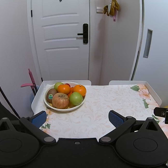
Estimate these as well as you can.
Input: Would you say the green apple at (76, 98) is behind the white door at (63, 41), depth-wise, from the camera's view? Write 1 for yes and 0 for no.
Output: 0
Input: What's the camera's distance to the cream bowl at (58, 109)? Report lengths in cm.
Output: 35 cm, roughly.
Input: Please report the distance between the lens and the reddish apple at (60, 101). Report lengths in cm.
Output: Maybe 35 cm.
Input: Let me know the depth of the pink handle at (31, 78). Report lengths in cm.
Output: The depth is 60 cm.
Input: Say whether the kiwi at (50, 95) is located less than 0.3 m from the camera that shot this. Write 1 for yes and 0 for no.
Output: 0
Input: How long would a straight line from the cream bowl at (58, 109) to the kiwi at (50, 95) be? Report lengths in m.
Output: Just about 0.08 m.
